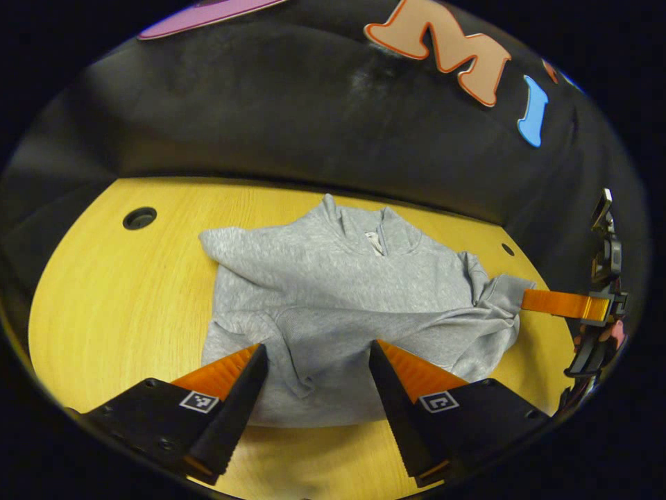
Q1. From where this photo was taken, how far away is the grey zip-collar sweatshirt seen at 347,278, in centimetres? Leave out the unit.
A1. 24.1

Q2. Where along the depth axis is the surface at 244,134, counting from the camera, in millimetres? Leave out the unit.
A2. 257

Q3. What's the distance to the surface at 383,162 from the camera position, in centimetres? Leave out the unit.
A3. 34.2

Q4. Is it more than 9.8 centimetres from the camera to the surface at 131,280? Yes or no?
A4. yes

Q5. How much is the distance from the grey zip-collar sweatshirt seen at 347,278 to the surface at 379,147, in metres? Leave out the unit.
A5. 0.243

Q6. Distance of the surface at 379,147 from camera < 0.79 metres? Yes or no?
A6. yes

